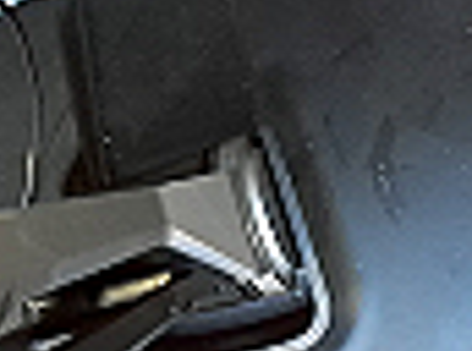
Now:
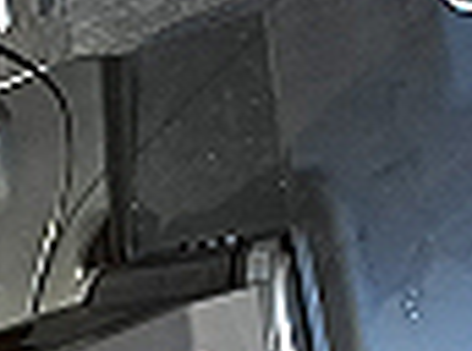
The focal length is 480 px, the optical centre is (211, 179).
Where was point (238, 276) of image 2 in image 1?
[209, 169]
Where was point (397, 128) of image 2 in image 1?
[350, 11]
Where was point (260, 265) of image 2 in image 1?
[229, 157]
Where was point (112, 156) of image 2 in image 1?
[76, 92]
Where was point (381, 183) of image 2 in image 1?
[340, 68]
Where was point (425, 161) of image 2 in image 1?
[380, 39]
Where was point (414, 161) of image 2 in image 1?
[369, 41]
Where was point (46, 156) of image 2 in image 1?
[11, 101]
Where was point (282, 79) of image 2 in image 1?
out of view
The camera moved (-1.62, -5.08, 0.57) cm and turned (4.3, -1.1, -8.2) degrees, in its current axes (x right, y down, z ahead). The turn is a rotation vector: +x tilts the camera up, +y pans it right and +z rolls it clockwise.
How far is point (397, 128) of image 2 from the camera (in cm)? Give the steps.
In image 1: (350, 11)
Lens distortion: small
With the camera's turn undone = (350, 11) rotated by (-4.3, 1.1, 8.2) degrees = (377, 71)
Shift in y = 71 - 128 = -57 px
Pixels from centre = 71 - 179 = -108 px
Depth = (focal length × move down - pixels from centre × move ahead) / shift = (480 × (-5.08) - (-108) × 0.57) / (-57) = (-2438.4 - (-61.56)) / (-57) = -2376.84 / (-57) = 41.7 cm
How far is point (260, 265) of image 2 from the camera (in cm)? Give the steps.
In image 1: (229, 157)
Lens distortion: small
With the camera's turn undone = (229, 157) rotated by (-4.3, 1.1, 8.2) degrees = (239, 196)
Shift in y = 196 - 265 = -69 px
Pixels from centre = 196 - 179 = 17 px
Depth = (focal length × move down - pixels from centre × move ahead) / shift = (480 × (-5.08) - 17 × 0.57) / (-69) = (-2438.4 - 9.69) / (-69) = -2448.09 / (-69) = 35.5 cm
